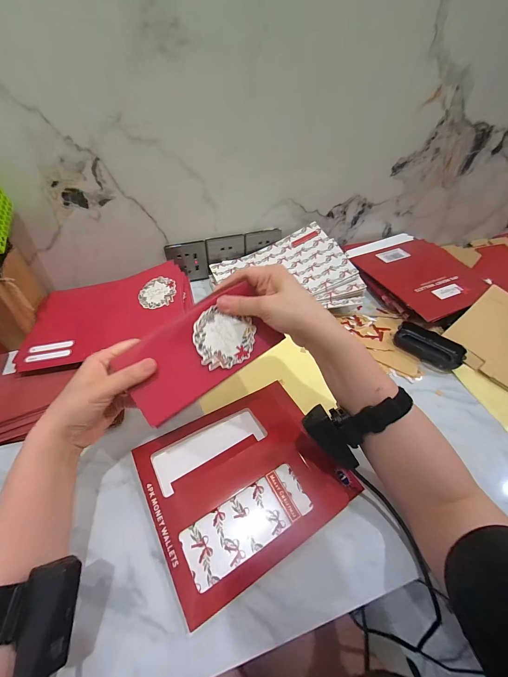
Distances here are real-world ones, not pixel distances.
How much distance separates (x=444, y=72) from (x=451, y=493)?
0.682 meters

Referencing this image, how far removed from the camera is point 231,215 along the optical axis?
0.578 metres

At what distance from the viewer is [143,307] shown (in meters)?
0.499

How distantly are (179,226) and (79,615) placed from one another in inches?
22.62

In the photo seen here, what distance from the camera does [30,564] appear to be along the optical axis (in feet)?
0.766

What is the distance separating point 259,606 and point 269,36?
0.707 m

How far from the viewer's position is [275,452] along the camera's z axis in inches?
14.57

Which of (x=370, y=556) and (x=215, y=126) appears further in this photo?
(x=215, y=126)

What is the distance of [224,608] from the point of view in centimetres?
28.0

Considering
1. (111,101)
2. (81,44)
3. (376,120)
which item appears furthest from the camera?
(376,120)

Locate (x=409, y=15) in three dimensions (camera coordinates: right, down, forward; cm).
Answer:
(23.8, -49.4, 42.8)

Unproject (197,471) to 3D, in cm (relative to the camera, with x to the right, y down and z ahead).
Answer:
(-7.4, 17.4, 36.7)

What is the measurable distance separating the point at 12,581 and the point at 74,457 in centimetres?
9.6

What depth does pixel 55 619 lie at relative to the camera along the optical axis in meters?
0.212

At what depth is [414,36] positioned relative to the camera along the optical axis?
0.449 meters

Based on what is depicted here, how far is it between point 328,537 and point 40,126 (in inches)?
26.19

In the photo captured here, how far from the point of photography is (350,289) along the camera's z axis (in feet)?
1.757

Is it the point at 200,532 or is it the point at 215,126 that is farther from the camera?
the point at 215,126

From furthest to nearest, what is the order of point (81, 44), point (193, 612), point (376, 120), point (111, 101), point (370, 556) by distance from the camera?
point (376, 120)
point (111, 101)
point (81, 44)
point (370, 556)
point (193, 612)

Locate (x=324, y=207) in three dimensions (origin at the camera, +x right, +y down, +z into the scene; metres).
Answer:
(0.157, -0.291, 0.624)

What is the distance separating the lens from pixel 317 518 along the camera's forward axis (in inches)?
12.62

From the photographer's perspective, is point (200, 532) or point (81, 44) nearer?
point (200, 532)

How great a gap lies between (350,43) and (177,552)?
741mm
